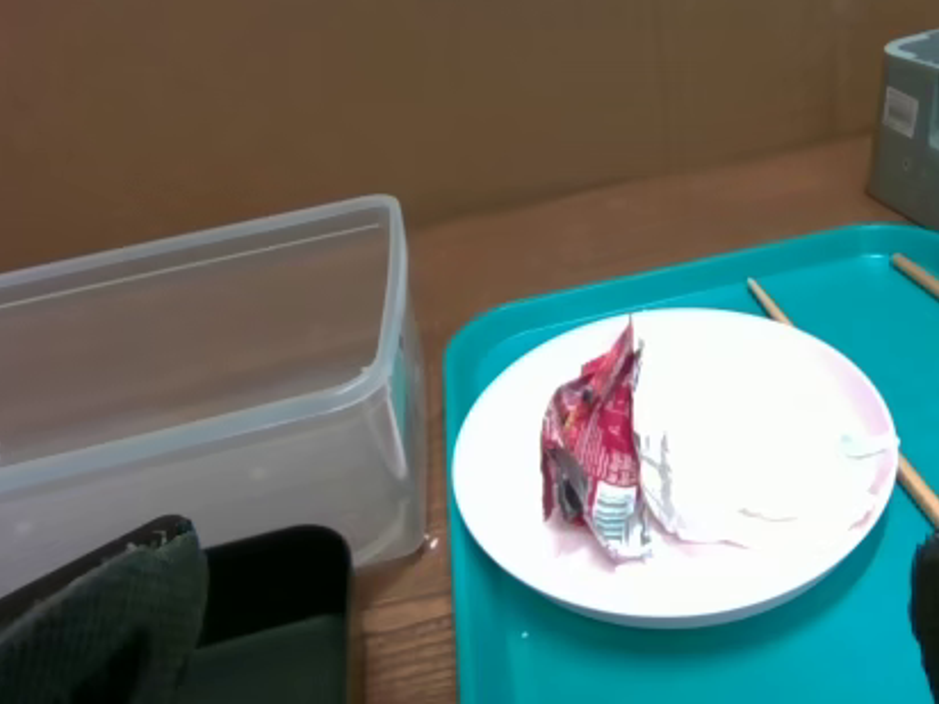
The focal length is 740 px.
Prompt: In the hand cam, gripper up or down to aim squarely at the plate @ 700,586?
Response: down

Prompt: In this image, how far are the gripper's fingertips from the red-and-white wrapper, in centimetres?
Response: 18.9 cm

Prompt: Left or right: which way must the jaws travel to line up with the plate @ 700,586?
Response: right

Prompt: How far away along the pointing direction is the plate @ 700,586 from the gripper fingertips, in centimetres?
Response: 12.5 cm

